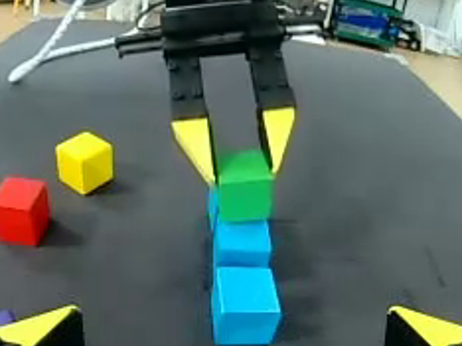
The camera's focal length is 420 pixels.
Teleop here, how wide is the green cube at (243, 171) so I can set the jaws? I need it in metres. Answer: About 0.029 metres.
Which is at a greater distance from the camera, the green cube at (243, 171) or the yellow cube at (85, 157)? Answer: The yellow cube is deeper.
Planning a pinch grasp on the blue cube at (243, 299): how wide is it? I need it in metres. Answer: Roughly 0.032 metres.
